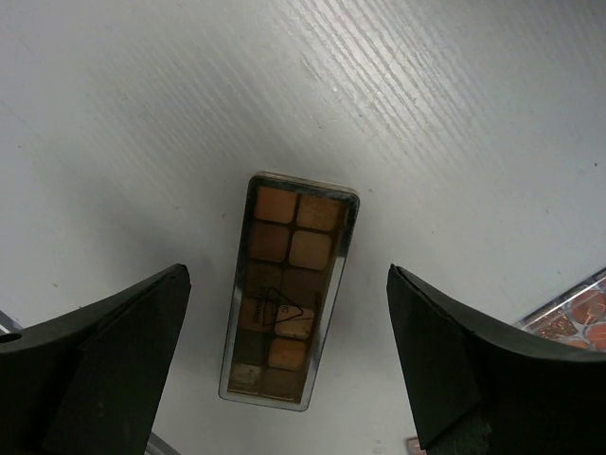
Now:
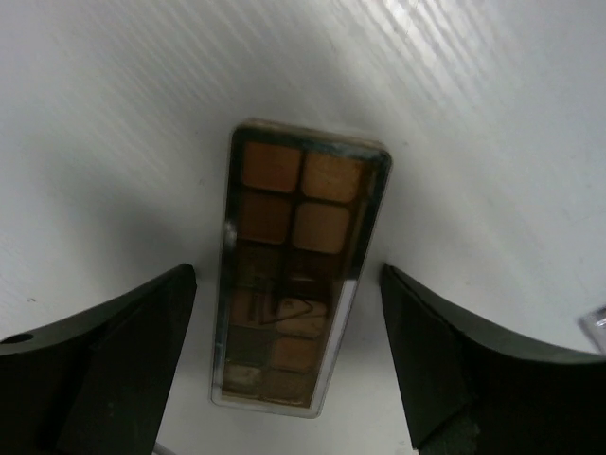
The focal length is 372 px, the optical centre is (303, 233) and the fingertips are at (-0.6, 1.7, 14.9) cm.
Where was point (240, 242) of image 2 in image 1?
[251, 260]
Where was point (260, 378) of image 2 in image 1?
[260, 377]
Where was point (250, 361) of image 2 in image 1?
[252, 360]
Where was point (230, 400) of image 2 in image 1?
[234, 395]
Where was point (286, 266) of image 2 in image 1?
[284, 279]
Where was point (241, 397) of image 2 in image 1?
[243, 393]
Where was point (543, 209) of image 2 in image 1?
[471, 238]
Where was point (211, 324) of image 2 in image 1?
[224, 326]
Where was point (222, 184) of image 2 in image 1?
[239, 217]
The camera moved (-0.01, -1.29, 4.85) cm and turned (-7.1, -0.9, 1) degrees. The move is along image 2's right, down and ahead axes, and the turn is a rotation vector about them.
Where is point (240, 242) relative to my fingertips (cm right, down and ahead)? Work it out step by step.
In image 1: (251, 260)
Lens distortion: small
Without the rotation = (251, 260) rotated by (7.1, 0.9, -1) degrees = (257, 215)
Disparity in y = 215 - 242 = -27 px
Pixels from centre = 215 - 233 = -18 px
Depth = (focal length * move down - pixels from centre * move ahead) / disparity = (372 * (-1.29) - (-18) * 4.85) / (-27) = (-479.88 - (-87.3)) / (-27) = -392.58 / (-27) = 14.5 cm
Right of the camera = (x - centre x) * depth / focal length = (240 - 303) * 14.5 / 372 = -2.5 cm
Down from the camera = (y - centre y) * depth / focal length = (242 - 233) * 14.5 / 372 = 0.4 cm
From the fingertips = (right, down, depth) - fingertips = (-2.5, 0.4, 14.5) - (-0.6, 1.7, 14.9) = (-1.9, -1.3, -0.4) cm
Between the fingers? maybe
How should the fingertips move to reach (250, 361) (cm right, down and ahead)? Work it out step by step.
In image 1: (252, 360)
Lens distortion: small
Without the rotation = (252, 360) rotated by (7.1, 0.9, -1) degrees = (261, 311)
Disparity in y = 311 - 361 = -50 px
Pixels from centre = 311 - 233 = 78 px
Depth = (focal length * move down - pixels from centre * move ahead) / disparity = (372 * (-1.29) - 78 * 4.85) / (-50) = (-479.88 - 378.3) / (-50) = -858.18 / (-50) = 17.2 cm
Right of the camera = (x - centre x) * depth / focal length = (250 - 303) * 17.2 / 372 = -2.5 cm
Down from the camera = (y - centre y) * depth / focal length = (361 - 233) * 17.2 / 372 = 5.9 cm
From the fingertips = (right, down, depth) - fingertips = (-2.5, 5.9, 17.2) - (-0.6, 1.7, 14.9) = (-1.9, 4.2, 2.3) cm
Between the fingers? no
